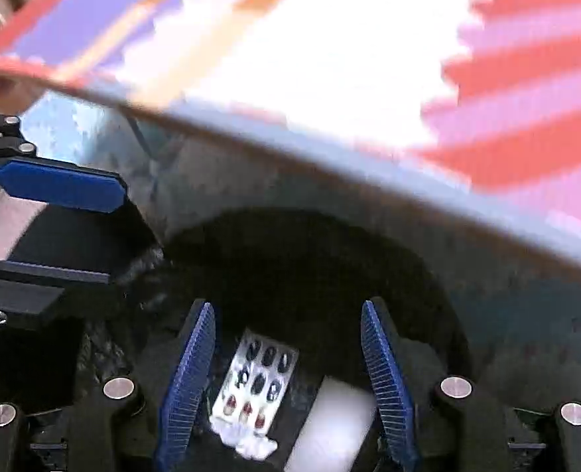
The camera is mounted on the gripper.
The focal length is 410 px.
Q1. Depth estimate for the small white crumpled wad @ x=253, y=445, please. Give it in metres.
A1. 0.344

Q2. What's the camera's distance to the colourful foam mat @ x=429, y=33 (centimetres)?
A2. 15.9

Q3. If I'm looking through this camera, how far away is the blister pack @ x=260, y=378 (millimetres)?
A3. 372

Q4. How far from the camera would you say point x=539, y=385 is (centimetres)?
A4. 30.5

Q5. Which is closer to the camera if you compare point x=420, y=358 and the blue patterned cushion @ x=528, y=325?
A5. point x=420, y=358

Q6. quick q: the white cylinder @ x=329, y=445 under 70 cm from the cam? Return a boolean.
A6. True

